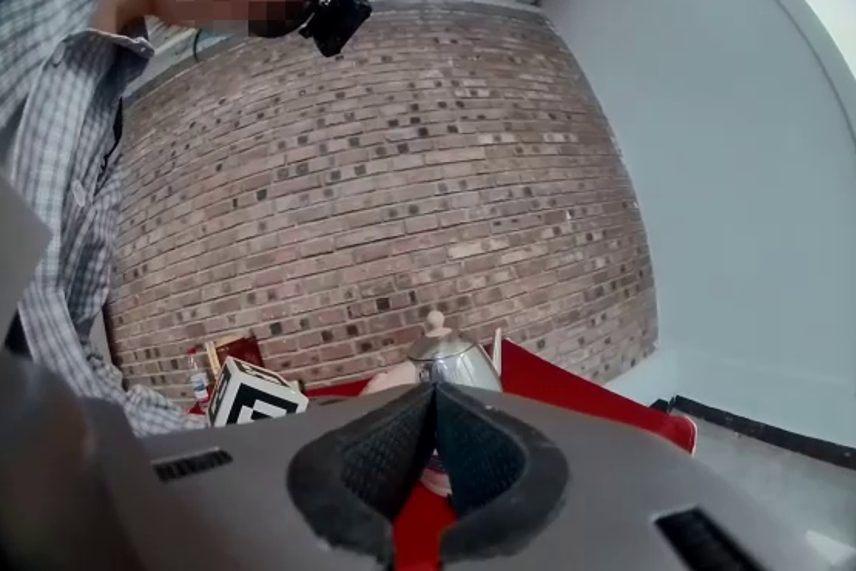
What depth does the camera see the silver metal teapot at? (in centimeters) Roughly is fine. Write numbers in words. Twenty-seven centimetres
